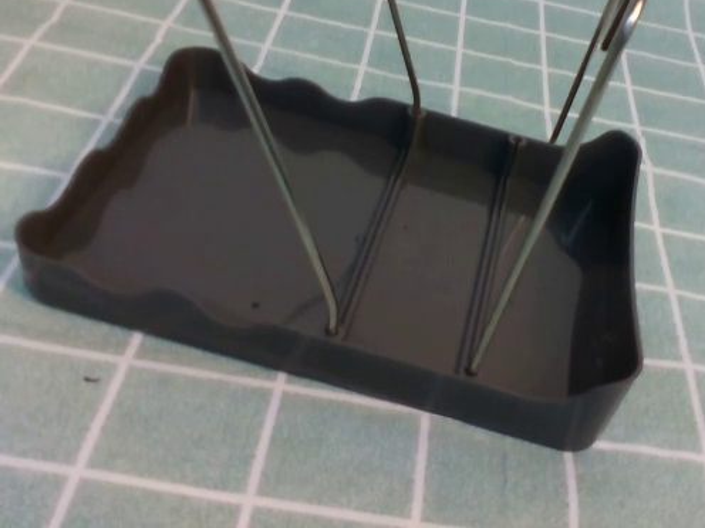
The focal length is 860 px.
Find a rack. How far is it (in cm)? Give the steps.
Pixel: (213, 217)
Edge pixels: (129, 110), (638, 152)
Size in pixels = √((638 − 129)² + (152 − 110)²) = 511 px
True size ≈ 22.2 cm
Distance from the camera = focal length × true size ÷ size in pixels = 860 × 22.2 ÷ 511 = 37.4 cm
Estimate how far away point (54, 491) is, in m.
0.258
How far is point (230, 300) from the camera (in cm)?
32.5
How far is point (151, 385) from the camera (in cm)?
29.2
